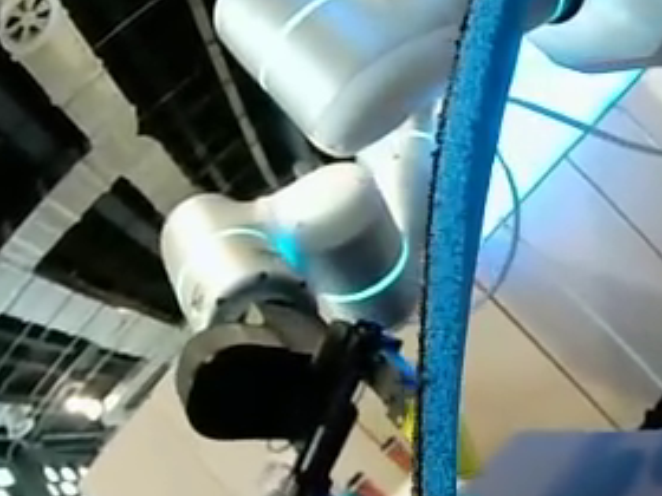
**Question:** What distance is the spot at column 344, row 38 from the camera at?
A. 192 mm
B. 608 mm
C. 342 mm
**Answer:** C

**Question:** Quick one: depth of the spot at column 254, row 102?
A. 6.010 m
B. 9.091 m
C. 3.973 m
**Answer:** A

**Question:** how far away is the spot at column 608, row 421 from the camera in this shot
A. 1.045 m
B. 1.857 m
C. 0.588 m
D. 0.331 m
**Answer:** B

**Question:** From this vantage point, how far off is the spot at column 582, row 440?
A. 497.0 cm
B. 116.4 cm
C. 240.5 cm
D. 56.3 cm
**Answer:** D

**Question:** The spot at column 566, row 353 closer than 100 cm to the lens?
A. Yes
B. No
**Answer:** B

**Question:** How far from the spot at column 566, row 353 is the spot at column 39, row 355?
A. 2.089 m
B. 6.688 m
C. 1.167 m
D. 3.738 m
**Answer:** B

